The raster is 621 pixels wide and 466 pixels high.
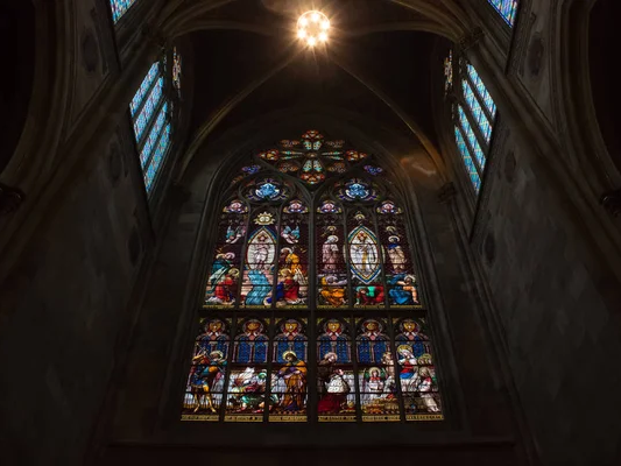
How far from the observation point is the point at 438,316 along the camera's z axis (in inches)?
384

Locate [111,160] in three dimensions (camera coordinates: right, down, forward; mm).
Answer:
(-2738, -1001, 8553)

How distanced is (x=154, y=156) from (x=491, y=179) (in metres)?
6.03

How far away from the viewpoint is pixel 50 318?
6.60 metres

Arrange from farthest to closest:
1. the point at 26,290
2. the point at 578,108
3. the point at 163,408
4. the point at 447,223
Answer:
the point at 447,223 → the point at 163,408 → the point at 578,108 → the point at 26,290

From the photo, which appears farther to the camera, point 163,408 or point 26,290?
point 163,408

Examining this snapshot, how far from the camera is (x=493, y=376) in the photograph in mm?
8640

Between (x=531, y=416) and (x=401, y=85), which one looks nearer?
(x=531, y=416)

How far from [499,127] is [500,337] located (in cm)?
309

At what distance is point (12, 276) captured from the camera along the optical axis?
18.4 ft

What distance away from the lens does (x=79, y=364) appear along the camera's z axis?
7459 mm

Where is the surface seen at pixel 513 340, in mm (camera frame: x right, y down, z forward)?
(2797, 1487, 8495)

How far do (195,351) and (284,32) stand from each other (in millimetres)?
7521

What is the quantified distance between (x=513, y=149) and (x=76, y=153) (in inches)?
225

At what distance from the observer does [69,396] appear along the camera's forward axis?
7135mm

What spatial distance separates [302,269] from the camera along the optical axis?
35.6 feet

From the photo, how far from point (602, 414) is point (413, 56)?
34.1 feet

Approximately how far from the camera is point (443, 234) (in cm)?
1125

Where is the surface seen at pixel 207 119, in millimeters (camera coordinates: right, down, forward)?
(-2304, -2553, 13953)

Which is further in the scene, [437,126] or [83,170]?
[437,126]

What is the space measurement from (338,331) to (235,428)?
89.8 inches

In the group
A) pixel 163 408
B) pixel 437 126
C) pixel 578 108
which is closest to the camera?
pixel 578 108

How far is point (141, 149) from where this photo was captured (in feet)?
34.3
